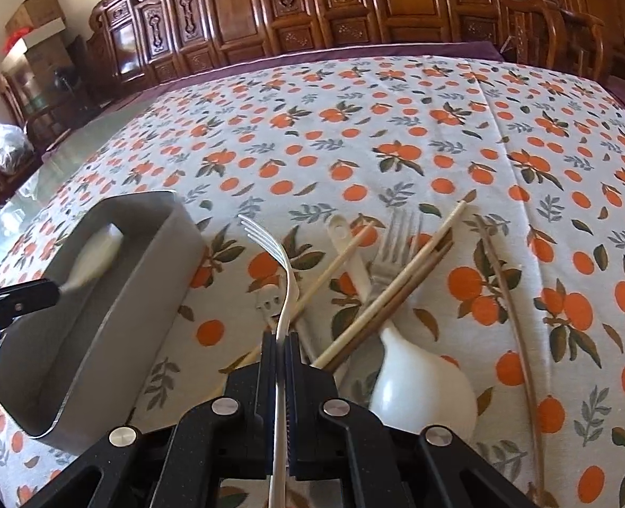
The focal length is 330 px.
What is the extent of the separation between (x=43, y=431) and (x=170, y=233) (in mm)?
195

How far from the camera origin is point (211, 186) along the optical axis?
1.083 ft

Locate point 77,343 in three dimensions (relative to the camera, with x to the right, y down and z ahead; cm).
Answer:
(-20.0, 7.7, 21.9)

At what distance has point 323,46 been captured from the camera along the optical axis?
1.096 meters

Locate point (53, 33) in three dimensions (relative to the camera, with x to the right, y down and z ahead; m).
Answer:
(-1.480, -1.345, 1.126)

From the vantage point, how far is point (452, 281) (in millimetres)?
197

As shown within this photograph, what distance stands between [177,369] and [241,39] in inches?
54.94

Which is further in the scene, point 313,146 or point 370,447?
point 313,146

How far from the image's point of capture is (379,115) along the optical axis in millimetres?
363

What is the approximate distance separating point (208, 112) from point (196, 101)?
0.111 meters

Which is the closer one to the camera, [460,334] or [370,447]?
[370,447]

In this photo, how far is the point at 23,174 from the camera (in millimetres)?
1227

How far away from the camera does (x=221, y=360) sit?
19.2 centimetres

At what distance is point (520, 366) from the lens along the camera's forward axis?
150 mm

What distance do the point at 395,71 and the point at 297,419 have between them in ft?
1.764

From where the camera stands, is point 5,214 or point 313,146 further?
point 5,214

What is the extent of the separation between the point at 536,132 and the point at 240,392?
1.286 ft

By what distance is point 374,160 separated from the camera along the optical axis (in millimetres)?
301

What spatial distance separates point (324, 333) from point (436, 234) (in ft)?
0.345

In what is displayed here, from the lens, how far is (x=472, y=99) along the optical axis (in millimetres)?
361

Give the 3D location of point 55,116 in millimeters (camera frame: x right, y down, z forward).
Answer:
(-1395, -787, 1270)

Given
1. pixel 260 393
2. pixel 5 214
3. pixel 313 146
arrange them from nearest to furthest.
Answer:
1. pixel 260 393
2. pixel 313 146
3. pixel 5 214

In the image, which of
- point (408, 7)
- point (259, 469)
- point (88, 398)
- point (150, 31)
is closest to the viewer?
point (259, 469)
